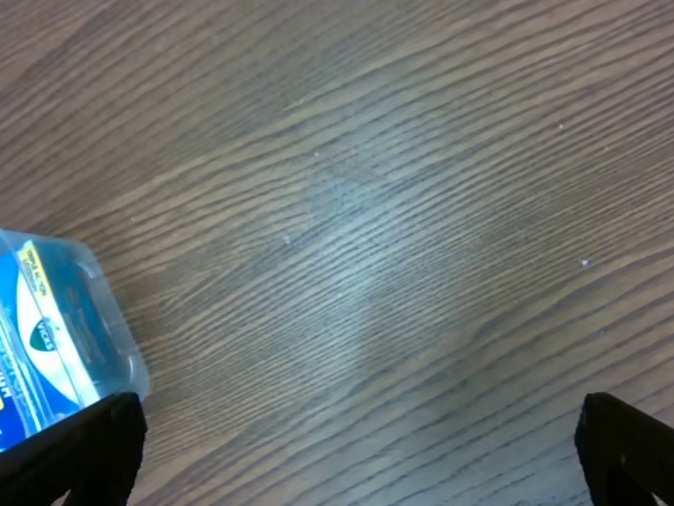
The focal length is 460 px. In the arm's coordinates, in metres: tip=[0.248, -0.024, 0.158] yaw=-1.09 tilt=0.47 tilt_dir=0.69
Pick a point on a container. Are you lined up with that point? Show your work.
Container: at (23, 346)
Where the gripper would land: (385, 321)
Error right in the image ≈ -0.203 m
Error up in the image ≈ -0.015 m
Image right, in the arm's axes = (cos(yaw), sin(yaw)) = (cos(-1.09), sin(-1.09)) = (0.462, -0.887)
Image up, in the arm's axes = (-sin(yaw), cos(yaw)) = (0.887, 0.462)
Move = error right × image right + error up × image up = -0.203 × (0.462, -0.887) + (-0.015) × (0.887, 0.462) = (-0.107, 0.173) m
Target = tip + move = (0.248, -0.024) + (-0.107, 0.173) = (0.141, 0.149) m
Distance to move = √((-0.107)² + 0.173²) = 0.203 m
Lined up (within 0.02 m)? 0.203 ≥ 0.02, so no
